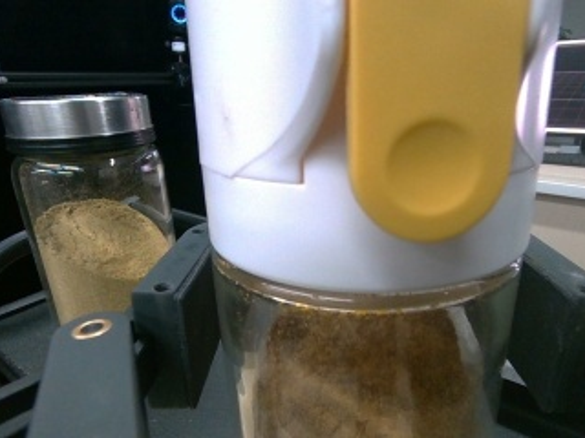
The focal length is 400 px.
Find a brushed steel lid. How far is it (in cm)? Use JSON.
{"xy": [75, 115], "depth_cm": 13.8}
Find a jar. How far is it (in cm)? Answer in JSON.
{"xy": [88, 172], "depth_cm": 14.5}
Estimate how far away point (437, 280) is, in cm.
6.0
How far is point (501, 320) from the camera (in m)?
0.07
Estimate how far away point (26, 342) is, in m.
0.17
